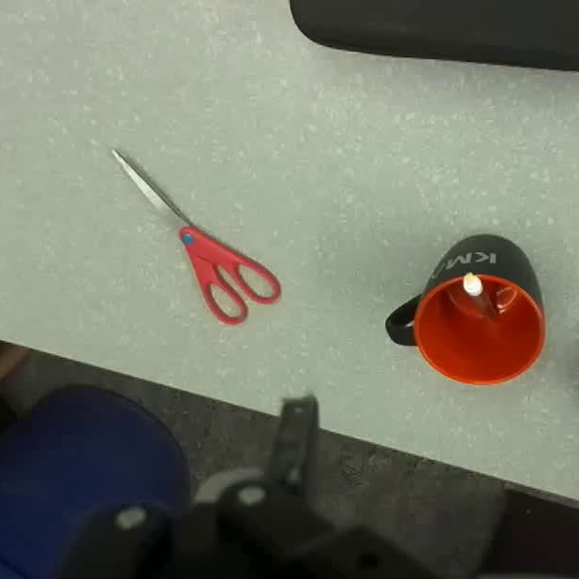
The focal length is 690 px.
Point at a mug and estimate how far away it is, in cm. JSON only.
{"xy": [476, 334], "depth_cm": 53.4}
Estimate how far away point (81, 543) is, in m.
0.104
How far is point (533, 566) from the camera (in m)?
1.498
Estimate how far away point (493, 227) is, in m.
0.519
